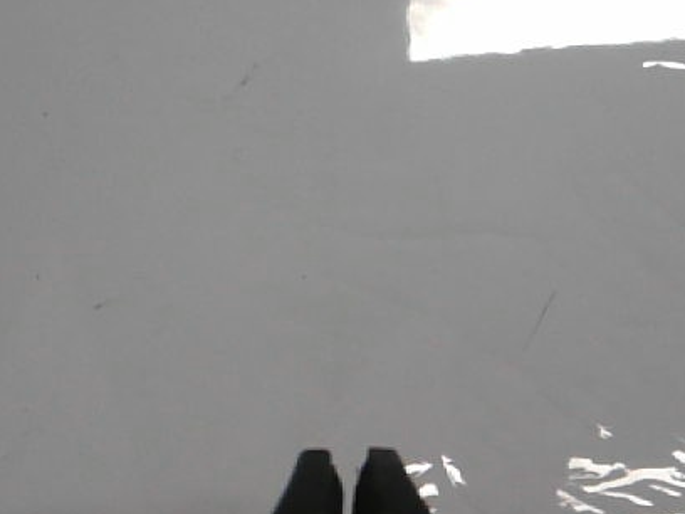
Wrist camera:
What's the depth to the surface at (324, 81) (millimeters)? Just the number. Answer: 222
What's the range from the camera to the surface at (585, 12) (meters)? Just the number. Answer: 0.229
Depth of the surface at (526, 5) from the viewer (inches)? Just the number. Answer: 9.1
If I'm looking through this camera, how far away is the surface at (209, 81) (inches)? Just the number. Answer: 8.7
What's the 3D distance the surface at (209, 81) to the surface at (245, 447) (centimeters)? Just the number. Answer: 9.7
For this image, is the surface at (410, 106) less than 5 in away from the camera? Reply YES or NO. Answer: NO
